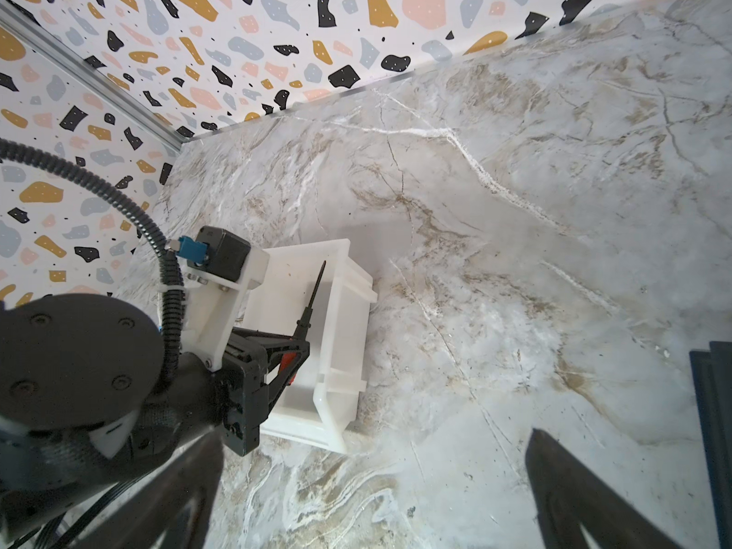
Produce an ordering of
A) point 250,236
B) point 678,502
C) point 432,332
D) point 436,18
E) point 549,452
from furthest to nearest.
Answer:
point 250,236 → point 436,18 → point 432,332 → point 678,502 → point 549,452

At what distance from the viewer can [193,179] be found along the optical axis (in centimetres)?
68.6

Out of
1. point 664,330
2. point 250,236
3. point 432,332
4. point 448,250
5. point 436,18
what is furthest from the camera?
point 250,236

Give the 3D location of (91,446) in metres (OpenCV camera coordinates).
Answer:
(-0.106, 0.062, 0.124)

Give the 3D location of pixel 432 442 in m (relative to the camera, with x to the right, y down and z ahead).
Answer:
(0.059, 0.140, 0.274)

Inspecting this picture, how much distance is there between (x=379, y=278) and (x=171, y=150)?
754 millimetres

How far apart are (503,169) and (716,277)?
19.0 centimetres

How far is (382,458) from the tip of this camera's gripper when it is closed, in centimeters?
22.6

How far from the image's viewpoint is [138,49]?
0.589 meters

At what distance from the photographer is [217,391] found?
0.222 meters

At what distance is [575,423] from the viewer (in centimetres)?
22.9

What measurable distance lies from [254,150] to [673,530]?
0.691m

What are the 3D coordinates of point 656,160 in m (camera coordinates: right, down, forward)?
(0.255, -0.094, 0.261)

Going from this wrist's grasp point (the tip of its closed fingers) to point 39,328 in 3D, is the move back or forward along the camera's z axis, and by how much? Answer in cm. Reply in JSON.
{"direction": "forward", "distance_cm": 2.8}

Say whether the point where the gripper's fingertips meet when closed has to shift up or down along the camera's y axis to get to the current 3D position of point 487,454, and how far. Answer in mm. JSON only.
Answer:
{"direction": "down", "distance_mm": 88}

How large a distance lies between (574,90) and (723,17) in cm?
12.5

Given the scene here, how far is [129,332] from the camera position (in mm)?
141

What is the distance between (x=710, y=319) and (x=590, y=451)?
12.2 cm

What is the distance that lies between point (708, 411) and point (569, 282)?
0.113m

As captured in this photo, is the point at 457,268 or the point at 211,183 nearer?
the point at 457,268

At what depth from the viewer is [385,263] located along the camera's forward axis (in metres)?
0.363

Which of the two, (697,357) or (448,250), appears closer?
(697,357)

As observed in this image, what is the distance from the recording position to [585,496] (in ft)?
0.223

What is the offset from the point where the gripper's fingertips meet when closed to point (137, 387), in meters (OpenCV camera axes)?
(-0.096, -0.006, 0.036)

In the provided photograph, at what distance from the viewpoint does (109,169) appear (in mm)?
715

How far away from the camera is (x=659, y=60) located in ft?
0.943

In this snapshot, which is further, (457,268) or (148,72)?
(148,72)
